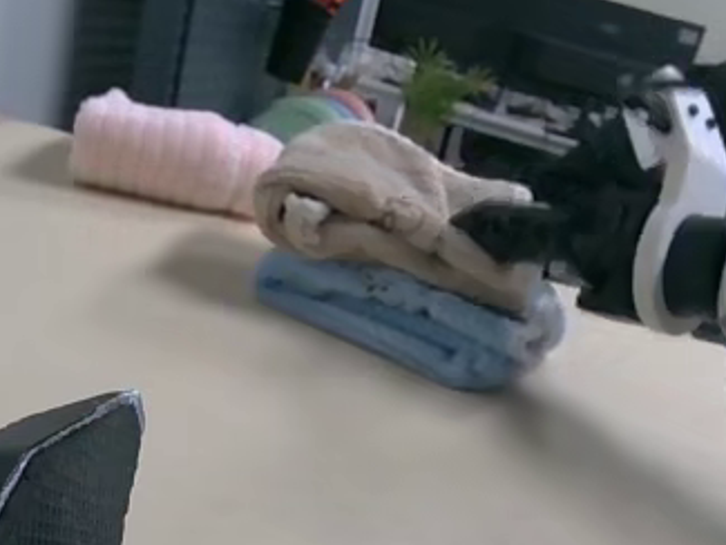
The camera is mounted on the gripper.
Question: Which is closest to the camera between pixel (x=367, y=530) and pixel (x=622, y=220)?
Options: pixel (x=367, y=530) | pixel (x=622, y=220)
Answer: pixel (x=367, y=530)

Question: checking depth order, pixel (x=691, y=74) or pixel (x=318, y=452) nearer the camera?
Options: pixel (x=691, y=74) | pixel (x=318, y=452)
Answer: pixel (x=318, y=452)

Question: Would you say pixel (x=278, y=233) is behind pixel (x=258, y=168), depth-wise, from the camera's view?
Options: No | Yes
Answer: No

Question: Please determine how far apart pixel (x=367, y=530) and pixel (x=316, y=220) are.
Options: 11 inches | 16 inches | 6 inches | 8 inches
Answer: 8 inches

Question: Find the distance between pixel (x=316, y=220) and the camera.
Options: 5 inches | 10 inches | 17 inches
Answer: 17 inches

